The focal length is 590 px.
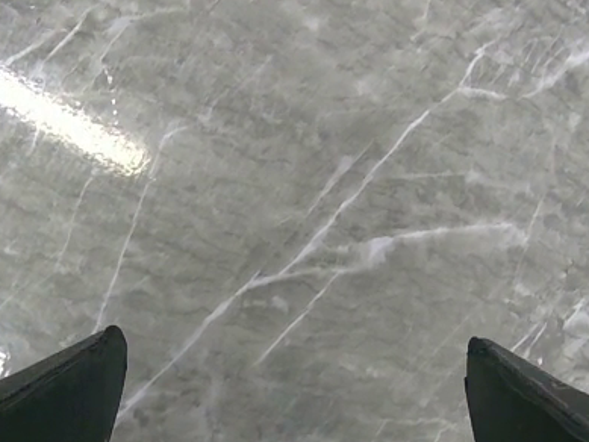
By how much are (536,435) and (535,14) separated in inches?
11.21

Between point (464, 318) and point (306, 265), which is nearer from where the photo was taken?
point (306, 265)

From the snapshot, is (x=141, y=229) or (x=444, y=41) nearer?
(x=141, y=229)

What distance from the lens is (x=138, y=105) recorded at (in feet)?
0.84

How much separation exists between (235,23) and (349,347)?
0.16 meters

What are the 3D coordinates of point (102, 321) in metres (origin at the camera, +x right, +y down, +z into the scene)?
(-0.081, 0.043, 0.250)

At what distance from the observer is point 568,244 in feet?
1.08

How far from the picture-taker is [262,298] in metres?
0.27

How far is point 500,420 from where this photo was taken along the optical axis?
116 millimetres

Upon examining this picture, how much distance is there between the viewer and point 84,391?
0.403ft

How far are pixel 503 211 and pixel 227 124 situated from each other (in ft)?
0.50

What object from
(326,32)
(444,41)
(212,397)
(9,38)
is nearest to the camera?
(9,38)

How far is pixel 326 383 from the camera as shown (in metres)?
0.28

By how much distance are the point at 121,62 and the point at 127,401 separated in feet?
0.47

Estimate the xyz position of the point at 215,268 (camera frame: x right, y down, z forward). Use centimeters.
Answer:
(-3.5, 2.2, 26.5)

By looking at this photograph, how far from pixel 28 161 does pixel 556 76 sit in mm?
270

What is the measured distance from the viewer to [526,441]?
101 millimetres

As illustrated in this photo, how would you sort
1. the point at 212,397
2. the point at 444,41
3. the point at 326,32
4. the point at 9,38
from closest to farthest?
the point at 9,38, the point at 212,397, the point at 326,32, the point at 444,41

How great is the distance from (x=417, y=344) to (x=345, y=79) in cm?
13.5

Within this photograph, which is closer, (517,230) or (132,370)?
(132,370)

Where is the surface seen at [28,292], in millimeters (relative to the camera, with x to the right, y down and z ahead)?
(-108, 29, 241)

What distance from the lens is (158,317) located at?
0.843 feet

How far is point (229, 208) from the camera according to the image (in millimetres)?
268
